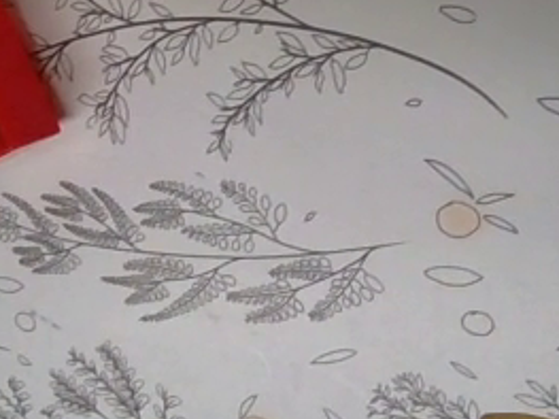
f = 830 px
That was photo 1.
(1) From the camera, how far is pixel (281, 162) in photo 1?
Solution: ~184 mm
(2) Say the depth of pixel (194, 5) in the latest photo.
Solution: ~180 mm
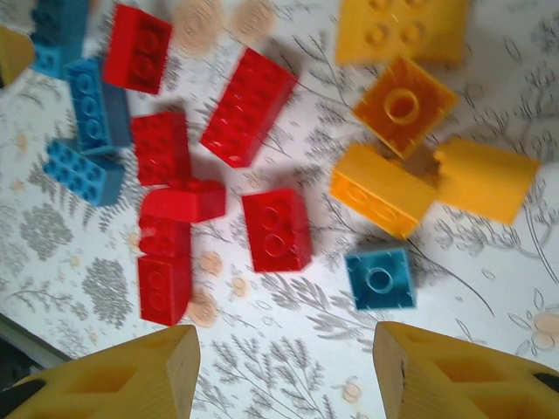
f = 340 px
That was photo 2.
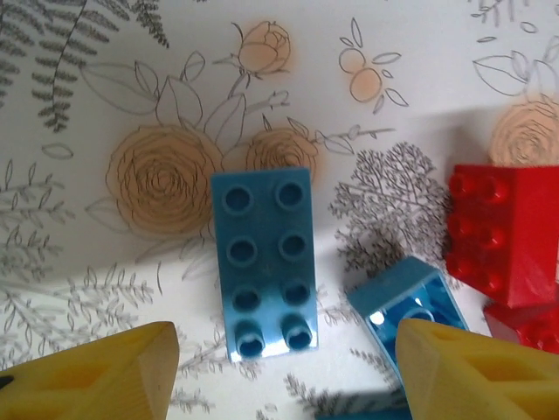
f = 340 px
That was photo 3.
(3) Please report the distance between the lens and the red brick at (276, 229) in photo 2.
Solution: ~195 mm
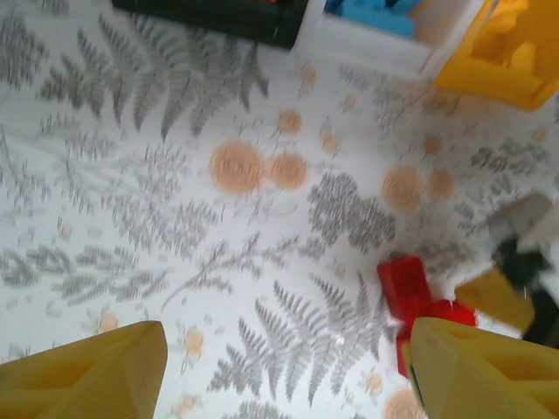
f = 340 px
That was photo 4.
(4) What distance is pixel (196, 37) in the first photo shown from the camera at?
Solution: ~182 mm
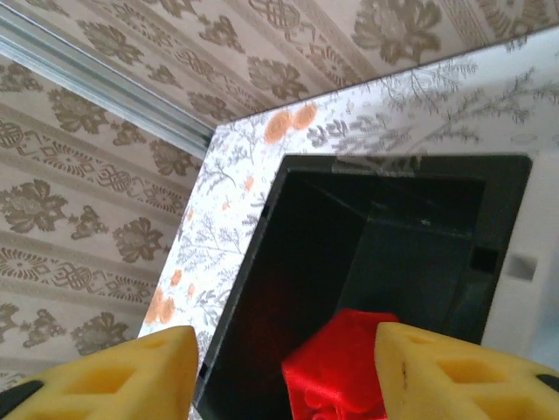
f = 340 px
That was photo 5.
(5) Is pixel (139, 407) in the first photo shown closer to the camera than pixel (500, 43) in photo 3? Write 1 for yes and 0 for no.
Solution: 0
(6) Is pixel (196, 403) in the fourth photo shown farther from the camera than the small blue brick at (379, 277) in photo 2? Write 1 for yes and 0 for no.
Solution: 1
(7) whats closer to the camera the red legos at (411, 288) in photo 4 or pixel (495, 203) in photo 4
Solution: the red legos at (411, 288) in photo 4
